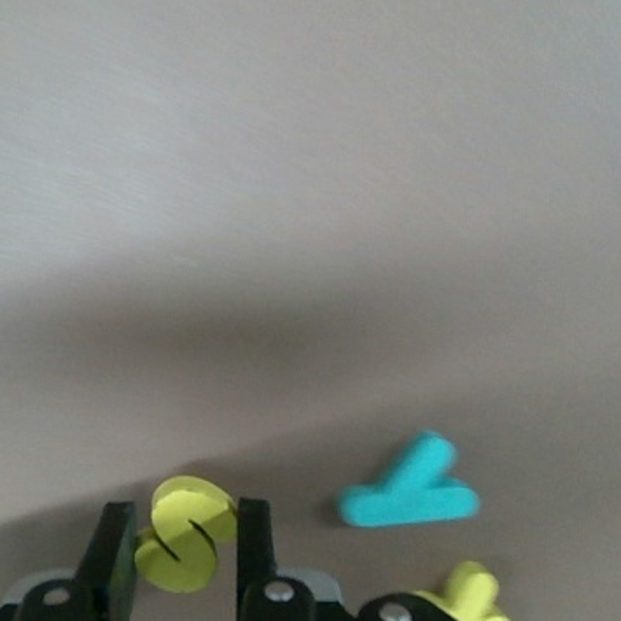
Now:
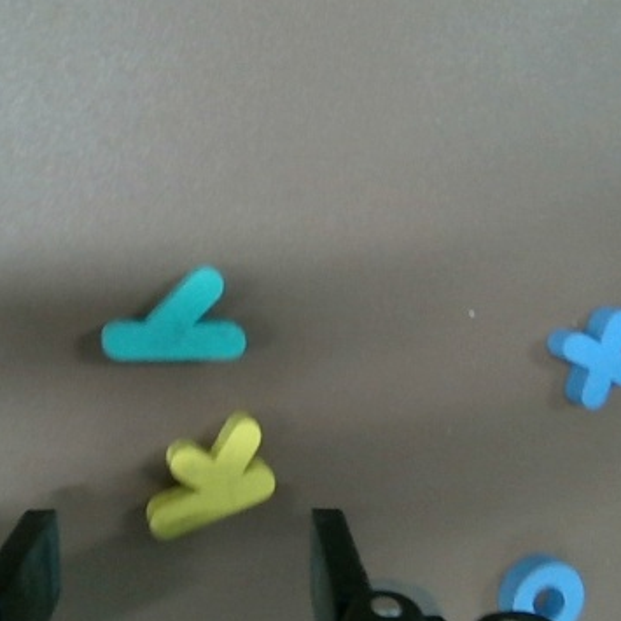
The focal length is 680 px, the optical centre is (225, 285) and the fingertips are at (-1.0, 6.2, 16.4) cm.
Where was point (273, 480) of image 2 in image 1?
out of view
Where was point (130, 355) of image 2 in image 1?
[367, 520]
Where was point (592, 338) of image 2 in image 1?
out of view
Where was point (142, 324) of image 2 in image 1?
[377, 492]
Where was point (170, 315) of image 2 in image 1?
[404, 482]
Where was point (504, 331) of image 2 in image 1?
out of view
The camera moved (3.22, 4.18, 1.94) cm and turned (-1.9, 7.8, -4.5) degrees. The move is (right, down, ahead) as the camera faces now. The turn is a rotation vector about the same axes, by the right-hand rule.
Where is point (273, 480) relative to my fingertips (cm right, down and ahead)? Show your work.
Same point in image 1: out of view, so can't triangulate
Depth ≈ 18.0 cm
Right of the camera = (x - centre x) * depth / focal length = (273 - 225) * 18.0 / 680 = 1.3 cm
Down from the camera = (y - centre y) * depth / focal length = (480 - 285) * 18.0 / 680 = 5.2 cm
Offset = (right, down, depth) - fingertips = (1.3, 5.2, 18.0) - (-1.0, 6.2, 16.4) = (2.3, -1.0, 1.6) cm
Would closing now pinch that exact spot? no
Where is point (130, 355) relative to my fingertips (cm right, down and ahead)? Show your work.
Same point in image 1: (367, 520)
Lens distortion: small
With the camera's turn undone = (367, 520) rotated by (1.9, -7.8, 4.5) degrees = (254, 498)
Disparity in y = 498 - 355 = 143 px
Pixels from centre = 498 - 285 = 213 px
Depth = (focal length * move down - pixels from centre * move ahead) / disparity = (680 * 4.18 - 213 * 1.94) / 143 = (2842.4 - 413.22) / 143 = 2429.18 / 143 = 17.0 cm
Right of the camera = (x - centre x) * depth / focal length = (130 - 225) * 17.0 / 680 = -2.4 cm
Down from the camera = (y - centre y) * depth / focal length = (355 - 285) * 17.0 / 680 = 1.8 cm
Offset = (right, down, depth) - fingertips = (-2.4, 1.8, 17.0) - (-1.0, 6.2, 16.4) = (-1.4, -4.4, 0.6) cm
Would closing now pinch that exact spot? no
